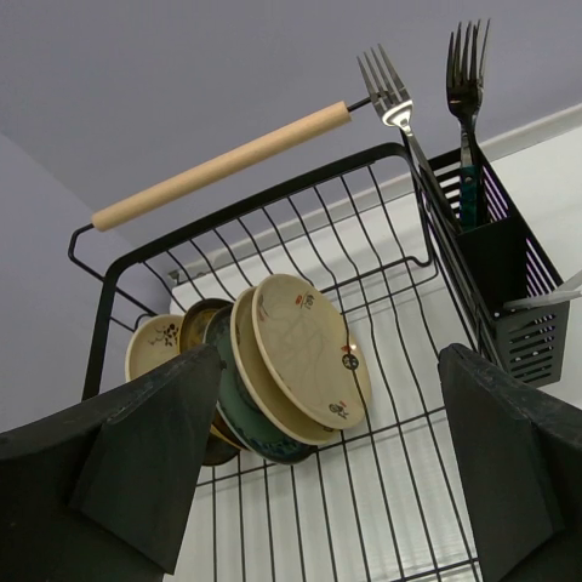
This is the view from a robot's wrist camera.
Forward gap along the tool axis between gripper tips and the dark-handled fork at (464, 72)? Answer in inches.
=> ~9.8 inches.
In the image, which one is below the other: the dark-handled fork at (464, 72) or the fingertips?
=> The fingertips.
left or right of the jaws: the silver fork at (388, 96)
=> Right.
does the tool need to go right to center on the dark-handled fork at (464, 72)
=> Yes.
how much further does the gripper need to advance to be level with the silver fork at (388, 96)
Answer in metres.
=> ~0.253 metres.
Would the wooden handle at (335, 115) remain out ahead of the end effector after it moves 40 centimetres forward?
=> No.
